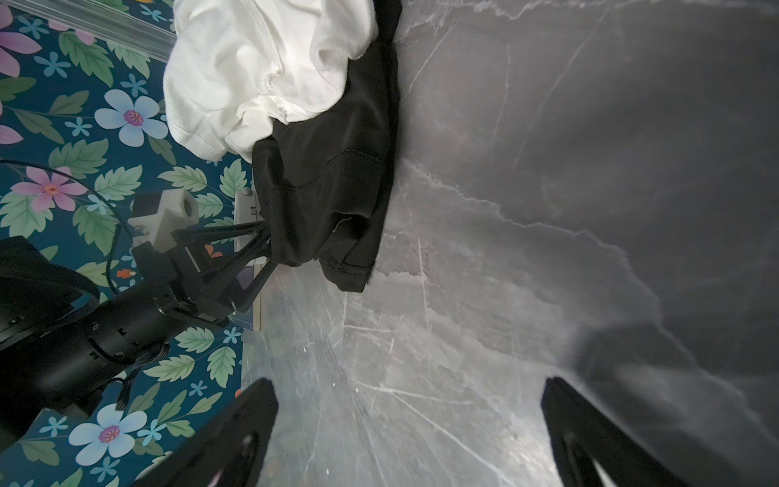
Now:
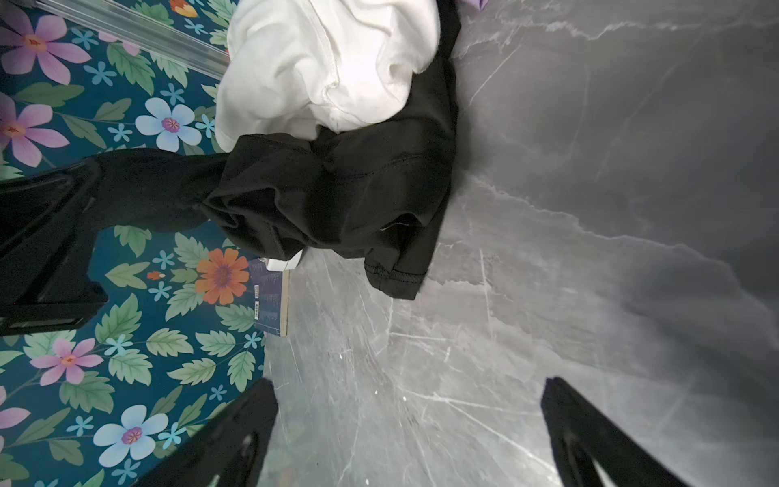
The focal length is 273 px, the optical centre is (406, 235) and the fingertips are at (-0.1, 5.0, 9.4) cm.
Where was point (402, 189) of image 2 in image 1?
[342, 184]
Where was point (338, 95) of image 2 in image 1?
[283, 84]
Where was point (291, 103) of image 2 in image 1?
[240, 93]
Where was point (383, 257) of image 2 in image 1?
[337, 250]
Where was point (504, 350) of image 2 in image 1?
[438, 340]
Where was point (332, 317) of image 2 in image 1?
[297, 311]
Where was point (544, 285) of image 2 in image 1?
[470, 274]
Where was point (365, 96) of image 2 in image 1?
[308, 84]
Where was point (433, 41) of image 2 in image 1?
[367, 25]
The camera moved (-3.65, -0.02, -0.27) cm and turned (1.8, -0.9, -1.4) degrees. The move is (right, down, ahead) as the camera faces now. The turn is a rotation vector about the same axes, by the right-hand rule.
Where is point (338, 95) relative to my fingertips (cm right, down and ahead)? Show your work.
In image 1: (283, 84)
Lens distortion: small
Without the rotation = (283, 84) rotated by (-1.8, 0.9, 1.4) degrees = (294, 93)
Parallax in x = 294 - 338 = -44 px
Pixels from centre = 294 - 406 = -112 px
Depth = (focal length * move right - pixels from centre * move ahead) / parallax = (273 * (-3.65) - (-112) * (-0.27)) / (-44) = (-996.45 - 30.24) / (-44) = -1026.69 / (-44) = 23.3 cm
Right of the camera ~ -5.8 cm
Down from the camera ~ -11.3 cm
From the fingertips = (right, down, depth) - fingertips = (-5.8, -11.3, 23.3) - (-0.1, 5.0, 9.4) = (-5.7, -16.3, 13.9) cm
Between the fingers? no
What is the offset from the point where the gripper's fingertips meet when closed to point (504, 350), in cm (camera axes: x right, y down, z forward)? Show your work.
In image 1: (438, 340)
Lens distortion: small
Without the rotation = (438, 340) rotated by (-1.8, 0.9, 1.4) degrees = (440, 351)
Parallax in x = 440 - 504 = -64 px
Pixels from centre = 440 - 406 = 34 px
Depth = (focal length * move right - pixels from centre * move ahead) / parallax = (273 * (-3.65) - 34 * (-0.27)) / (-64) = (-996.45 - (-9.18)) / (-64) = -987.27 / (-64) = 15.4 cm
Right of the camera ~ 5.5 cm
Down from the camera ~ 6.0 cm
From the fingertips = (right, down, depth) - fingertips = (5.5, 6.0, 15.4) - (-0.1, 5.0, 9.4) = (5.6, 1.0, 6.0) cm
Between the fingers? no
